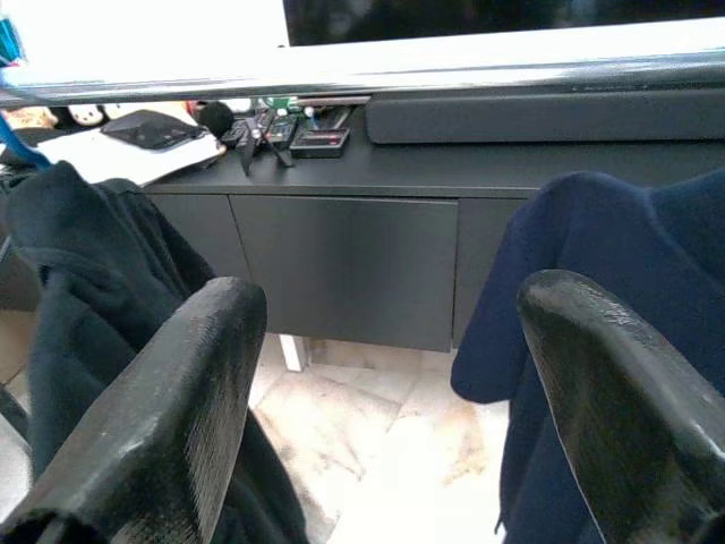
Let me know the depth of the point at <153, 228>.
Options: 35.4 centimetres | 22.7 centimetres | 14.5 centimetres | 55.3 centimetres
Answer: 35.4 centimetres
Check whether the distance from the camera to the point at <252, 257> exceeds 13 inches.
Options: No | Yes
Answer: Yes
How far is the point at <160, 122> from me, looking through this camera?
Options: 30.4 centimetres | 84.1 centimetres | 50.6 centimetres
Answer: 84.1 centimetres
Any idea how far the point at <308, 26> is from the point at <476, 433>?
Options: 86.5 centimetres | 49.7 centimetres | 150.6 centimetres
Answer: 86.5 centimetres
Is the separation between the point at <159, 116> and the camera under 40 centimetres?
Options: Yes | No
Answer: No
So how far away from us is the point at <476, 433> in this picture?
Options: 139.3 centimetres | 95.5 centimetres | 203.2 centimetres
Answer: 95.5 centimetres
